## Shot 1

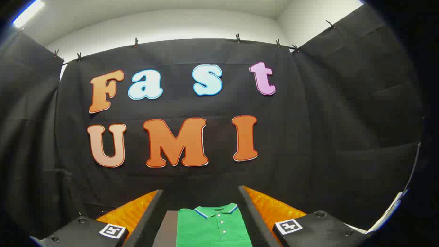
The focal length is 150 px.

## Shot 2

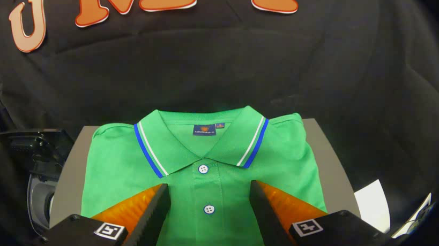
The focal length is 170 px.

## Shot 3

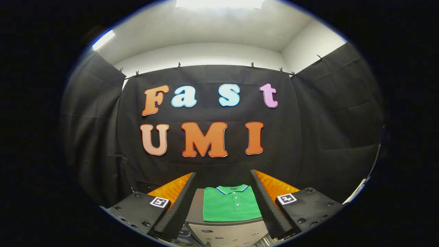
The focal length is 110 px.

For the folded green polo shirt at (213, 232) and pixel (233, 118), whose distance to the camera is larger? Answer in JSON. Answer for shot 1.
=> {"value": "pixel (233, 118)"}
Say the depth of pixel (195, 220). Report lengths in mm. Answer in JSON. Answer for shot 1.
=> {"value_mm": 424}
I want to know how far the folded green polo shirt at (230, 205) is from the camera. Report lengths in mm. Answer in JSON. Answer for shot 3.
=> {"value_mm": 356}
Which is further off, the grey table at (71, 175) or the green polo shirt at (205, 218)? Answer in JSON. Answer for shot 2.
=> {"value": "grey table"}
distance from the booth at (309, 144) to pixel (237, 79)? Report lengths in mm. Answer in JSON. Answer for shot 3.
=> {"value_mm": 1102}
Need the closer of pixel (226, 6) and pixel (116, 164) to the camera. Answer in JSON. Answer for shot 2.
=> {"value": "pixel (116, 164)"}
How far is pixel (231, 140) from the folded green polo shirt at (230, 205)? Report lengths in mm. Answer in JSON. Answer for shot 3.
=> {"value_mm": 613}
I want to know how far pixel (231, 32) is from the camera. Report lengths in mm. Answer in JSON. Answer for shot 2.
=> {"value_mm": 451}
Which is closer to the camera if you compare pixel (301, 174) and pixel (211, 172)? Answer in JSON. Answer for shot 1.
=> {"value": "pixel (211, 172)"}
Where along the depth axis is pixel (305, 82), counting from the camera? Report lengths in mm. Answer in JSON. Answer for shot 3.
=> {"value_mm": 968}
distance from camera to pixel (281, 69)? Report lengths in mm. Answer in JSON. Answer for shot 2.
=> {"value_mm": 577}
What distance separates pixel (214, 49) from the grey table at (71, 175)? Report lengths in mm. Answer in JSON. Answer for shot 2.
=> {"value_mm": 512}
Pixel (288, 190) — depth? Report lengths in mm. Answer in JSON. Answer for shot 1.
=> {"value_mm": 976}
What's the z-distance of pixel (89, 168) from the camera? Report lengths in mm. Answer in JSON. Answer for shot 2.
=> {"value_mm": 156}
